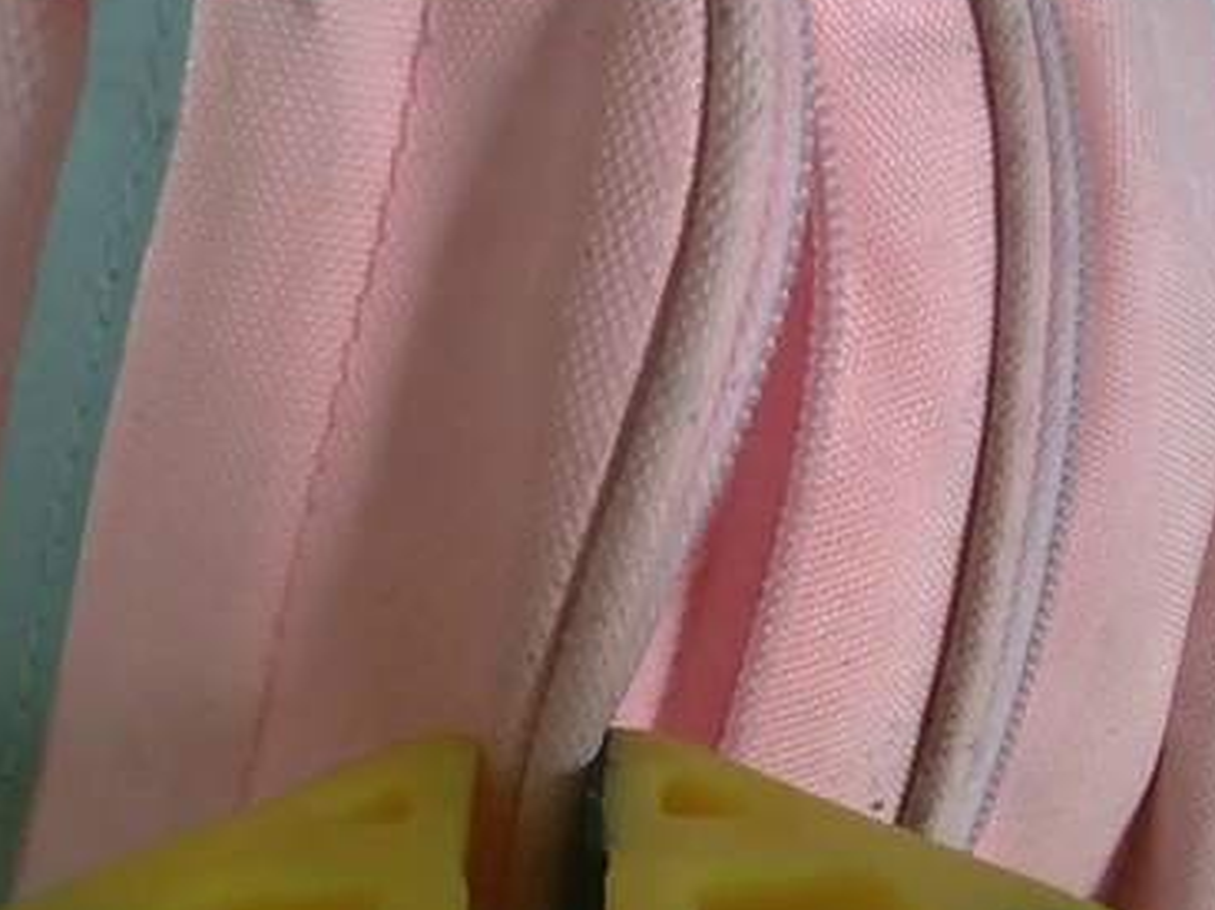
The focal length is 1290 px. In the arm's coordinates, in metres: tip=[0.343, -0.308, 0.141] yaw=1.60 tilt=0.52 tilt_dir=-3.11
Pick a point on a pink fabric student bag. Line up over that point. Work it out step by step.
Pink fabric student bag: at (617, 239)
Where the gripper would land: (532, 794)
Error right in the picture ≈ 0.006 m
Error up in the picture ≈ 0.038 m
Picture right, in the arm's axes = (cos(yaw), sin(yaw)) = (cos(1.60), sin(1.60)) = (-0.029, 1.000)
Picture up, in the arm's axes = (-sin(yaw), cos(yaw)) = (-1.000, -0.029)
Move = error right * picture right + error up * picture up = 0.006 * (-0.029, 1.000) + 0.038 * (-1.000, -0.029) = (-0.038, 0.005) m
New position = tip + move = (0.343, -0.308) + (-0.038, 0.005) = (0.305, -0.303) m
Distance to move = sqrt((-0.038)^2 + 0.005^2) = 0.038 m
Already lined up (within 0.02 m)? 0.038 >= 0.02, so no
